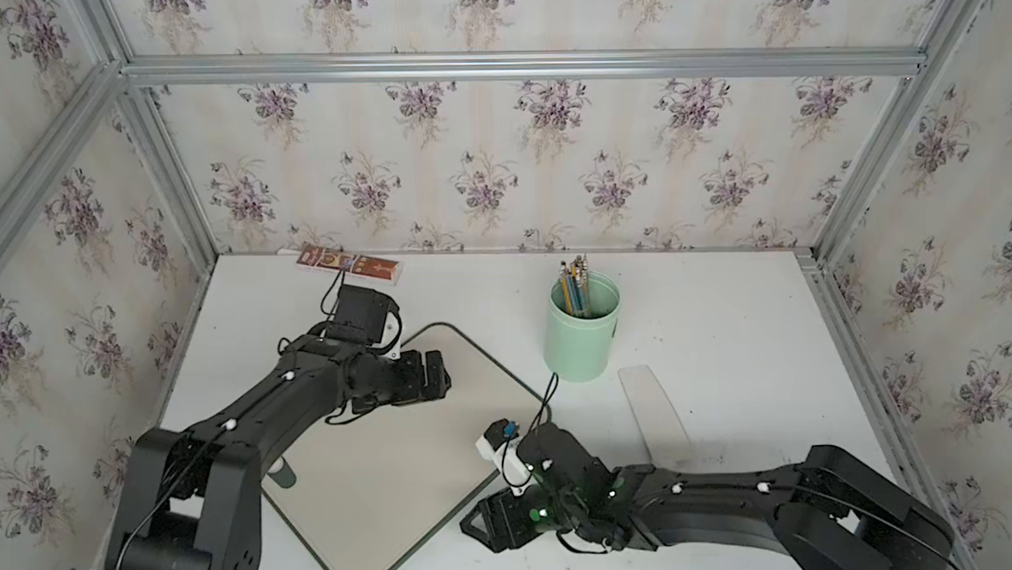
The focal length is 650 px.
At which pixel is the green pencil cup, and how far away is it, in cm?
(577, 347), 101.6 cm
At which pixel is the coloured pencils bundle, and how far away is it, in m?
(574, 278), 0.954 m
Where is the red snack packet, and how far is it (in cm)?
(312, 257), 120.5 cm
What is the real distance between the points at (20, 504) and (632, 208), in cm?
102.4
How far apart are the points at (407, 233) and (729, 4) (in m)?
0.659
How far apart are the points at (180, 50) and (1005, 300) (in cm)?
122.5
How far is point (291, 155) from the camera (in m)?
1.115
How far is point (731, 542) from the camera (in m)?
0.562
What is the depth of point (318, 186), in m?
1.167
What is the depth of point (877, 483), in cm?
50.0
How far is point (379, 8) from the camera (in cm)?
93.4
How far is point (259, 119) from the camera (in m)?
1.068
